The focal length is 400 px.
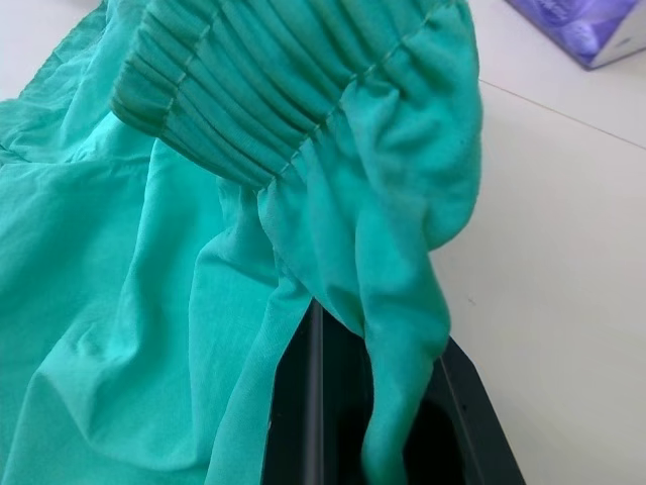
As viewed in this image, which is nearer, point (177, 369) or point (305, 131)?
point (305, 131)

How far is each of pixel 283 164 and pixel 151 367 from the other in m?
0.065

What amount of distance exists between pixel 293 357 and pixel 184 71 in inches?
2.12

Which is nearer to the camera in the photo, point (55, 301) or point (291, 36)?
point (291, 36)

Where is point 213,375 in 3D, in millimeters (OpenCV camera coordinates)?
(-25, 32, 94)

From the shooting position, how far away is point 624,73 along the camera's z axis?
1.110 ft

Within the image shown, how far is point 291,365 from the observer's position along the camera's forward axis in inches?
2.50

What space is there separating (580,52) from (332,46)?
1.203ft

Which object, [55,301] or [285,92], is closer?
[285,92]

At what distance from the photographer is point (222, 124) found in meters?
0.075

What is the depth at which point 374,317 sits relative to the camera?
0.061 meters

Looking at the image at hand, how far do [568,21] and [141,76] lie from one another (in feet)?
1.272

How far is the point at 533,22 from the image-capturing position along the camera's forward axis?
356 millimetres

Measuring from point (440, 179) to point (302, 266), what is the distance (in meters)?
0.028

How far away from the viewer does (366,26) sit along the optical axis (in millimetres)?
62

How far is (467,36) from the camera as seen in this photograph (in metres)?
0.062

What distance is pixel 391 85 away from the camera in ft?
0.212

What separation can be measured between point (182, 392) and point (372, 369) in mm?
59

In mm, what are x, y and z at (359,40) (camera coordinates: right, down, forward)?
(7, -32, 63)

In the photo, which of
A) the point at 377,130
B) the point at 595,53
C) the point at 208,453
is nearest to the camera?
the point at 377,130

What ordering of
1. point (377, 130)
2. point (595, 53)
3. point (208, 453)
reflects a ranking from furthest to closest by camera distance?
point (595, 53) > point (208, 453) > point (377, 130)

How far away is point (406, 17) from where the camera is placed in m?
0.062

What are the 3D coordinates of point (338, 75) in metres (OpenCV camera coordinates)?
(0.003, -0.028, 0.066)
